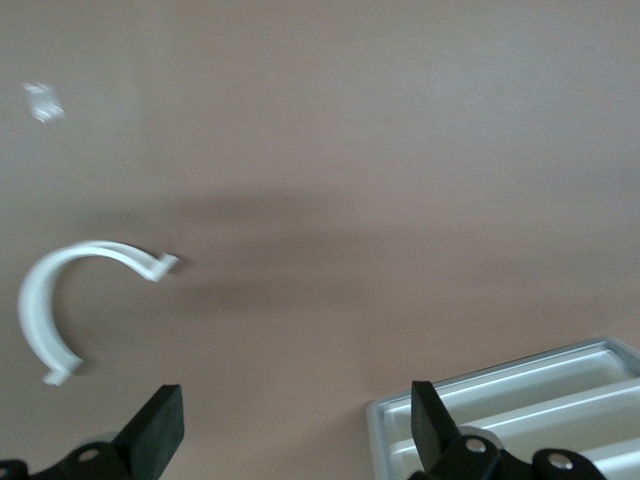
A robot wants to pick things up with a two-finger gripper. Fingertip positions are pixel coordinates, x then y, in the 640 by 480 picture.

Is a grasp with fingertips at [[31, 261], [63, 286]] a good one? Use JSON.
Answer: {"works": true}

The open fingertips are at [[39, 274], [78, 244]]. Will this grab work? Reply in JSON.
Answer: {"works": false, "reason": "too_narrow"}

